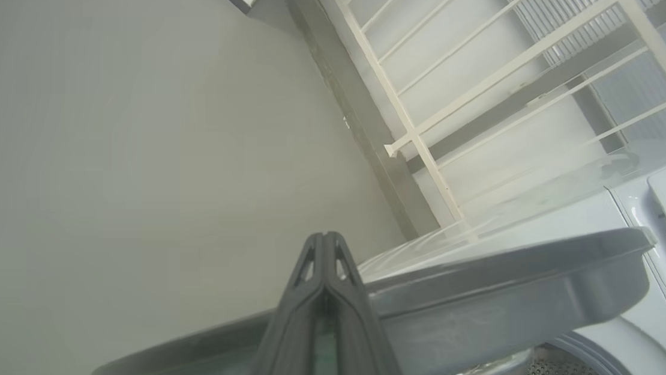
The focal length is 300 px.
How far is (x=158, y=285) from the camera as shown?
55.7cm

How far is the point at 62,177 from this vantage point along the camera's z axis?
52.5 cm

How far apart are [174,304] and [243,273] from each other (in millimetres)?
157

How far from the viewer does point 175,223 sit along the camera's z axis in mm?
631

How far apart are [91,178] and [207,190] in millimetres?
229

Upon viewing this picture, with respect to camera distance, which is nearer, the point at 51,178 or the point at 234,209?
the point at 51,178

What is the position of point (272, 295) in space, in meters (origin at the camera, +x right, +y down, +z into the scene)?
(-0.144, 0.258, 0.703)

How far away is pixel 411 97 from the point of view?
1.25m

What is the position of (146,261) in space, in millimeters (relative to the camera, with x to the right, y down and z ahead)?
(-360, 144, 561)

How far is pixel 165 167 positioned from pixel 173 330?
0.35 metres

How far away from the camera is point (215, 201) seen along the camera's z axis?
2.358ft

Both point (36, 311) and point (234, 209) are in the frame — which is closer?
point (36, 311)

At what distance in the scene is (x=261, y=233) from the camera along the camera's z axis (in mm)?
761

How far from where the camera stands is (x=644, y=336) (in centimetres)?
31.8

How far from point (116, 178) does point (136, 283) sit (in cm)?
21.5

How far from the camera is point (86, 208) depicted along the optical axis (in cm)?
53.4
